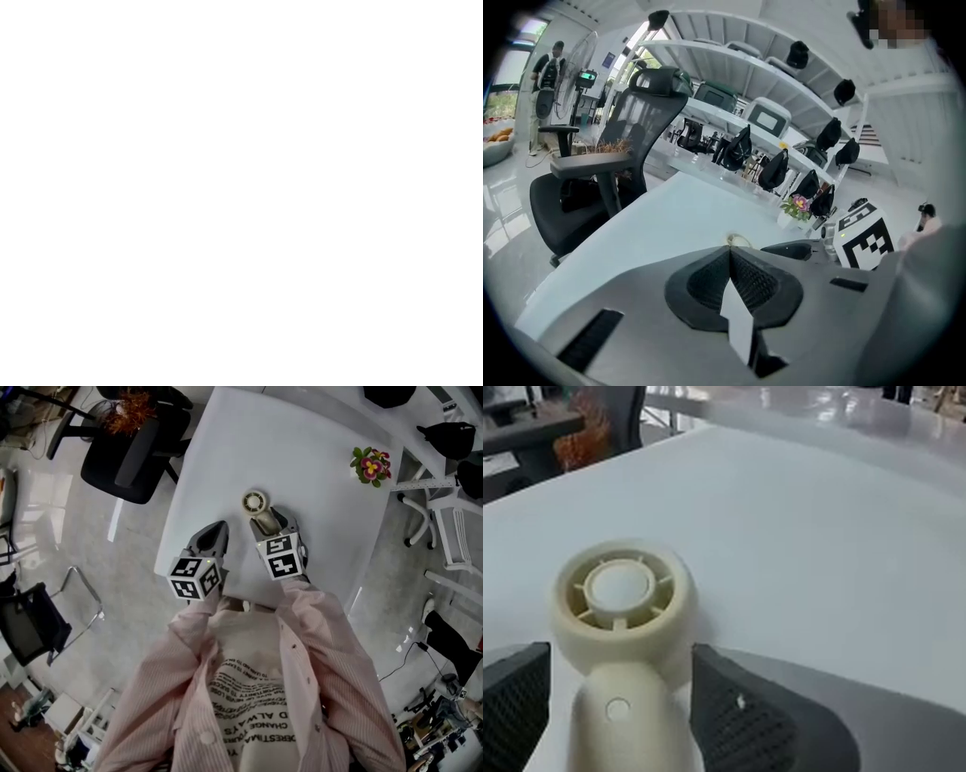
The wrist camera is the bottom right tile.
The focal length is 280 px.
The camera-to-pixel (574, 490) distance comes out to 26.5cm.
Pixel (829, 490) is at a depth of 31.1cm.
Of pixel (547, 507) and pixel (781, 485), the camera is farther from pixel (781, 485).
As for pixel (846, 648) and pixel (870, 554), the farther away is pixel (870, 554).
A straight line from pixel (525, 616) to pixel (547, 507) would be 13.8cm long.
